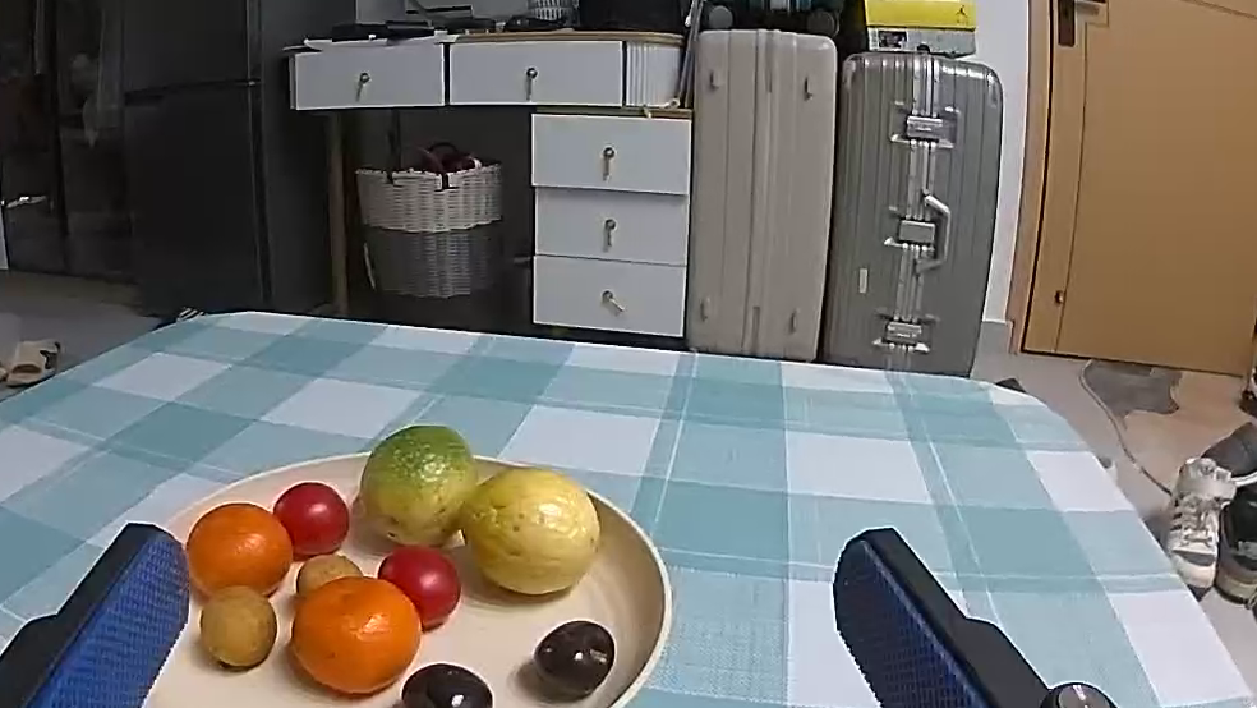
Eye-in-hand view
Operator: If you faced the camera, which of your ears, right or left, would be farther from the green-yellow citrus?
Robot: Left.
Operator: Would a person facing the camera need to reach to their right to get the green-yellow citrus?
Robot: Yes.
